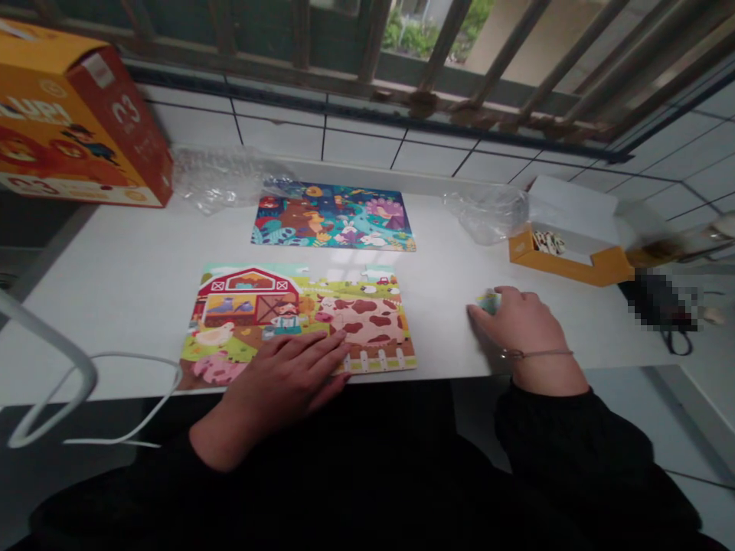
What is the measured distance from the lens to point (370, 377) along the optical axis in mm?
334

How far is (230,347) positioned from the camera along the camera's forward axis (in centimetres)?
31.2

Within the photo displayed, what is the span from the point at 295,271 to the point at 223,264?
0.109 m

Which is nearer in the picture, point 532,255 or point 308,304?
point 308,304

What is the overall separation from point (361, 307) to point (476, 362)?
20.8 centimetres

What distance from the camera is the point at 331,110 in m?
0.412

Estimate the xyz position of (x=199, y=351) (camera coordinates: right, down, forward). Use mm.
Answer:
(-212, 128, 301)

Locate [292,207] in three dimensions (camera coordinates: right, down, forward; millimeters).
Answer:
(-150, -179, 483)

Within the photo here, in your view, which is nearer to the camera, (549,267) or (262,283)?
(262,283)

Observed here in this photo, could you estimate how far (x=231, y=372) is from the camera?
0.297 meters

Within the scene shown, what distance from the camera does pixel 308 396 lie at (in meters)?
0.267

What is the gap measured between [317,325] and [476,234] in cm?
43.6

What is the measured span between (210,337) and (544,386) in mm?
408

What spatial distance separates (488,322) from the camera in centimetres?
36.7

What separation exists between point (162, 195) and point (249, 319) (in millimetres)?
326

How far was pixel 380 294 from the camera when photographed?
1.345 feet

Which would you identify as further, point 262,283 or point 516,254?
point 516,254

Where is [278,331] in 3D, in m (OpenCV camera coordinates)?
(-0.126, 0.106, 0.339)

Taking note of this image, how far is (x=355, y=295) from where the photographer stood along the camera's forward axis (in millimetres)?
401

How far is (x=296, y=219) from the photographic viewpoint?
18.40 inches

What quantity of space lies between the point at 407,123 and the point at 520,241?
14.65 inches
